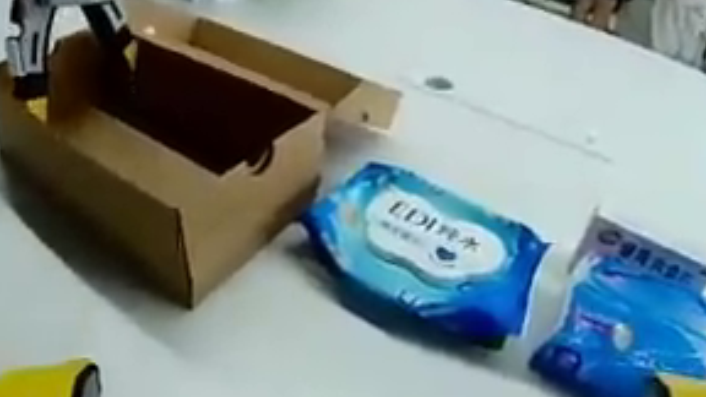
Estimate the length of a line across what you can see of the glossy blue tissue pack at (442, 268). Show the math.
Real size: about 16.7 cm
Opposite edges: (312, 207), (525, 307)
Size in pixels = sqrt((525 - 312)^2 + (307 - 207)^2) = 235 px
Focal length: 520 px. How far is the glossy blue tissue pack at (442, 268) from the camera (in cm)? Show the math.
Distance from the camera = focal length * real size / size in pixels = 520 * 16.7 / 235 = 37.0 cm
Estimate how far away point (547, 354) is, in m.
0.307
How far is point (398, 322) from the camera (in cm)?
34.7
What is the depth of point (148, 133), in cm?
48.8
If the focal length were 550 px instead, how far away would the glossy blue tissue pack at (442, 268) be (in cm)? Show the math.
Distance from the camera = focal length * real size / size in pixels = 550 * 16.7 / 235 = 39.1 cm
